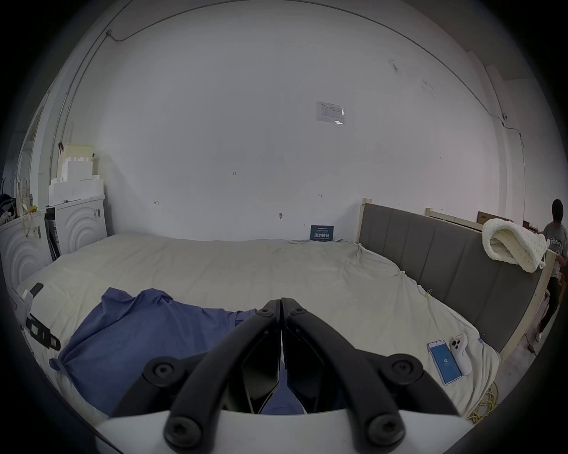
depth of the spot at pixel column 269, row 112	100 centimetres.
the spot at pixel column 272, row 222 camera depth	118 centimetres.
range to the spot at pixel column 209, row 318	39 centimetres.
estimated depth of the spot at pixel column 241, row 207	114 centimetres.
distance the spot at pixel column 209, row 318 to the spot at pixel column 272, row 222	85 centimetres.
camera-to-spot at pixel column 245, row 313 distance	43 centimetres.
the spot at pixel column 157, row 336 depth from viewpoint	29 centimetres.
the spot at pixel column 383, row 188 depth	119 centimetres.
